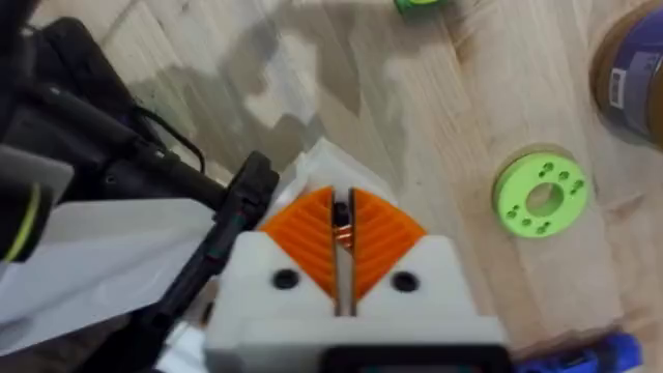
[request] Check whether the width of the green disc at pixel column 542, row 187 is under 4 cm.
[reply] no
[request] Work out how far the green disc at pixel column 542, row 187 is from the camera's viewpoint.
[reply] approximately 38.9 cm
